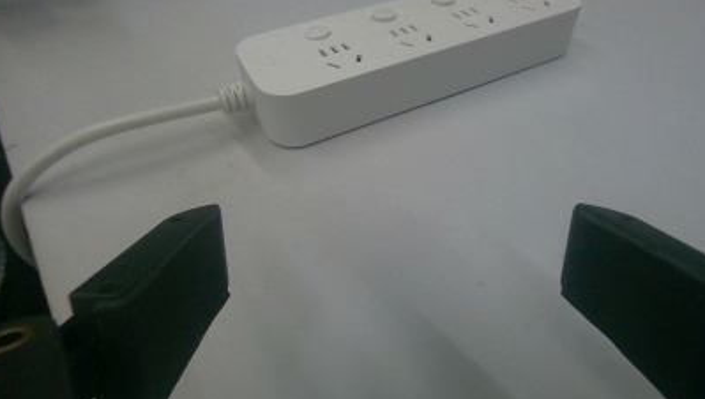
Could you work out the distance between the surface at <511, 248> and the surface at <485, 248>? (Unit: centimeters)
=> 1.1 centimeters
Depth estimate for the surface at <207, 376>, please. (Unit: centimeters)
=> 12.4 centimeters
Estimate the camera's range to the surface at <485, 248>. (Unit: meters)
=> 0.154 meters
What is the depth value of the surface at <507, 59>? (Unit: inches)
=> 8.8 inches
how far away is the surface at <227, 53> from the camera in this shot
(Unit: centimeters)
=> 26.3 centimeters
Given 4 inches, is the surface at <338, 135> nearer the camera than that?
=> nope
